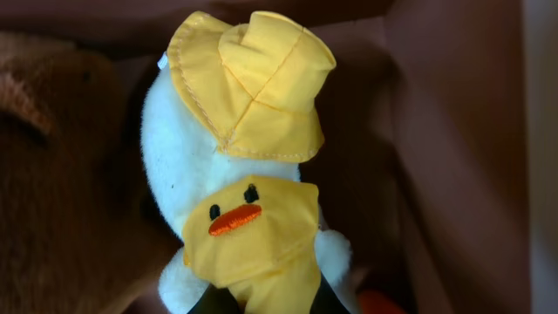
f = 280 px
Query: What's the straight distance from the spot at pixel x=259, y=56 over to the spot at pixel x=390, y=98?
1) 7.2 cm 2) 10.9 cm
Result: 1
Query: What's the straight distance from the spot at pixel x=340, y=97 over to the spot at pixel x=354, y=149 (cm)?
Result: 2.5 cm
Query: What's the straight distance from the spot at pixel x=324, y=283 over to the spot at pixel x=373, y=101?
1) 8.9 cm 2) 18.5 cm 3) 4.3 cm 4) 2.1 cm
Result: 1
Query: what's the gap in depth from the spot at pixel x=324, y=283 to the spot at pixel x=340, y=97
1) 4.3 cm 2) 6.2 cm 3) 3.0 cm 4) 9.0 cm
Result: 2
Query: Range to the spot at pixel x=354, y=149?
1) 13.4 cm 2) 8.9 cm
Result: 1
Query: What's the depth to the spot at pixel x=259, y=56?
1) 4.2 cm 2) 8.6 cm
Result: 2
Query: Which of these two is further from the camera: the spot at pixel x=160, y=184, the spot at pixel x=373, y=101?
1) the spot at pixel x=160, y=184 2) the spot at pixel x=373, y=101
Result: 2
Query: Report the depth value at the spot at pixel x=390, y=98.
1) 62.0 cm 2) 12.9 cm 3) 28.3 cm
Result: 2
